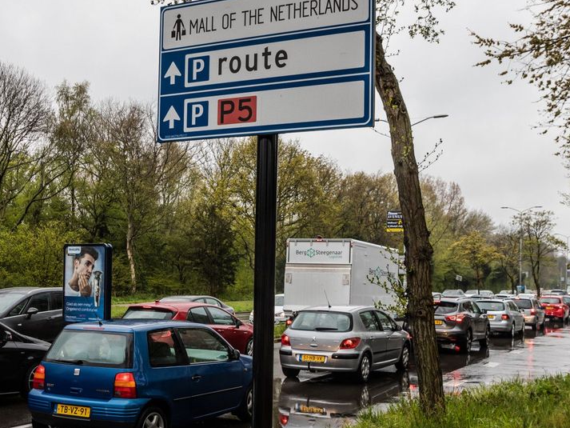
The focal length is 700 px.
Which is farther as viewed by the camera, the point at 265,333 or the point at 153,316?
the point at 153,316

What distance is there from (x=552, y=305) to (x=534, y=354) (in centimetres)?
1867

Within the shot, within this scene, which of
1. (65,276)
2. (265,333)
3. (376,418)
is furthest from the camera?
(65,276)

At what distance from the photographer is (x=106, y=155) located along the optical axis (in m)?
44.4

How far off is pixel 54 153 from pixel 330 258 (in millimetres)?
26053

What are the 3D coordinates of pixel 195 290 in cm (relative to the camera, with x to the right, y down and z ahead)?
(-675, 573, 5238)

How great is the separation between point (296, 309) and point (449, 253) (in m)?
47.5

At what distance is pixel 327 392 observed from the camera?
42.7ft

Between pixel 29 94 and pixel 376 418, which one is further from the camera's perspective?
pixel 29 94

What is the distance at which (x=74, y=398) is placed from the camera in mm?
7605

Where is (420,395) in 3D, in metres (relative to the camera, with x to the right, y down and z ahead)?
(1.49, 2.01, 7.90)

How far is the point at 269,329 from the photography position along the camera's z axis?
371 centimetres

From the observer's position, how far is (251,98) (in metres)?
3.81

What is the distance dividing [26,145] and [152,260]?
1365cm

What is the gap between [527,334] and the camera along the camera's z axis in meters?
31.4

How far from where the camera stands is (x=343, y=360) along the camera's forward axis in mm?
13855

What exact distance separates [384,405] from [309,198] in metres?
33.2

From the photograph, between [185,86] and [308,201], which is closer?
[185,86]

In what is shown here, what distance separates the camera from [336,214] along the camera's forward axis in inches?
1874

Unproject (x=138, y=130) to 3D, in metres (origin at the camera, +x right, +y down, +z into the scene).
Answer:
(-9.39, -5.35, 44.40)

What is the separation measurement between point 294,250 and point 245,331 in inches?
346

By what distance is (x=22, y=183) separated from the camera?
4323cm

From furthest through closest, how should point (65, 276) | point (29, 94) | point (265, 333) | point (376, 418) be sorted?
point (29, 94) > point (65, 276) > point (376, 418) > point (265, 333)
